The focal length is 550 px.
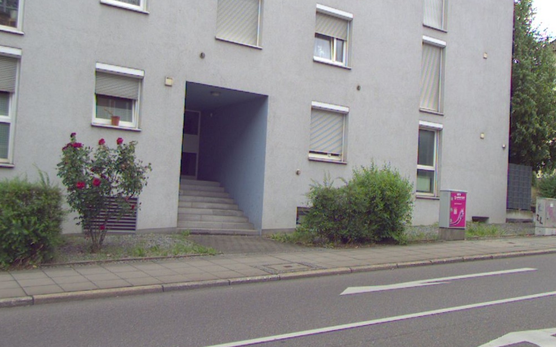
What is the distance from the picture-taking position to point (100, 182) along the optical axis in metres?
10.6

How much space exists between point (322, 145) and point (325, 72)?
202 centimetres

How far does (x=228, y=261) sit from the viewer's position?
1003 centimetres

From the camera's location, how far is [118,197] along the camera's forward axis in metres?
10.7

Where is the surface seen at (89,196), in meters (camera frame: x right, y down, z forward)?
(-3.74, 0.45, 10.66)

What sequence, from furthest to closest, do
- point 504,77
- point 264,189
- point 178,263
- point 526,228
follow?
point 504,77, point 526,228, point 264,189, point 178,263

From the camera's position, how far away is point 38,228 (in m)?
9.18

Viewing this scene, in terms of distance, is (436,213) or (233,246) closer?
(233,246)

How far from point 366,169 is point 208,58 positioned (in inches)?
189

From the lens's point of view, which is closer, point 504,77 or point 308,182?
point 308,182

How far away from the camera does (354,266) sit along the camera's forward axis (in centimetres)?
1043

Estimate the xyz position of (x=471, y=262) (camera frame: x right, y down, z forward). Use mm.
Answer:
(3769, 1676, 11146)

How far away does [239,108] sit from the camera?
16.1 m

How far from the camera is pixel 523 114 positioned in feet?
72.1

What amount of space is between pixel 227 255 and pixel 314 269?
172cm

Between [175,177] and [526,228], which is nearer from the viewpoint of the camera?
[175,177]

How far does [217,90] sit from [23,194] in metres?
6.90

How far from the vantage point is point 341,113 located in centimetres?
1673

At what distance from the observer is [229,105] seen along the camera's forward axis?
1656 centimetres

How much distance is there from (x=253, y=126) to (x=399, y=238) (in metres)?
4.91

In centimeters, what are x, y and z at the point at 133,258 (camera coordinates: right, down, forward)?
(-263, 149, 983)

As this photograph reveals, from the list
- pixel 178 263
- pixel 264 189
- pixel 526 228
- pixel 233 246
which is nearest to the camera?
pixel 178 263

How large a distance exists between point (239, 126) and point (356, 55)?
13.7 feet
